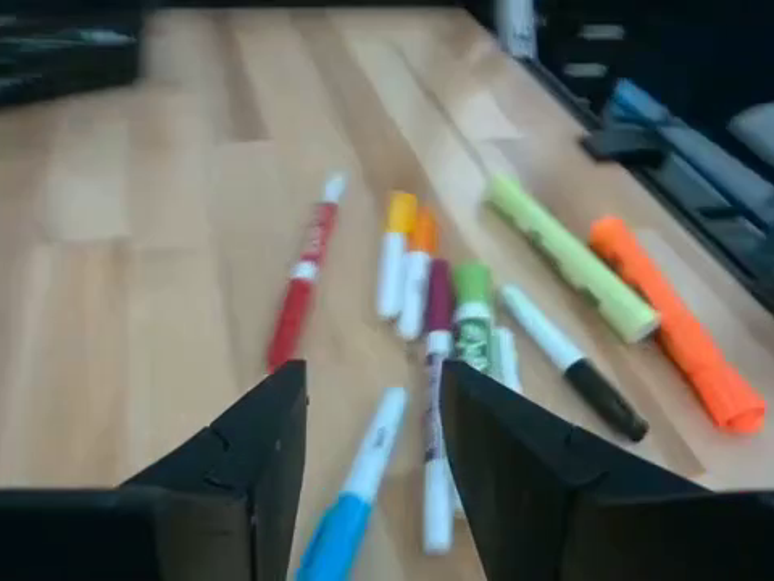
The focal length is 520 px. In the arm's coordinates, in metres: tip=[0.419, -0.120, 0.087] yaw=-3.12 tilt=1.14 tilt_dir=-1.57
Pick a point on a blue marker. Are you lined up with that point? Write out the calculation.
Blue marker: at (350, 486)
Where the gripper would land if lowered vertically: (352, 537)
Gap right in the image ≈ -0.001 m
Gap up in the image ≈ 0.017 m
Image right, in the arm's axes = (cos(yaw), sin(yaw)) = (cos(-3.12), sin(-3.12)) = (-1.000, -0.022)
Image up, in the arm's axes = (-sin(yaw), cos(yaw)) = (0.022, -1.000)
Move = gap right × image right + gap up × image up = -0.001 × (-1.000, -0.022) + 0.017 × (0.022, -1.000) = (0.001, -0.017) m
Goal = tip + move = (0.419, -0.120) + (0.001, -0.017) = (0.420, -0.137) m
Distance to move = √(0.001² + (-0.017)²) = 0.017 m
Lined up (within 0.02 m)? 0.017 < 0.02, so yes
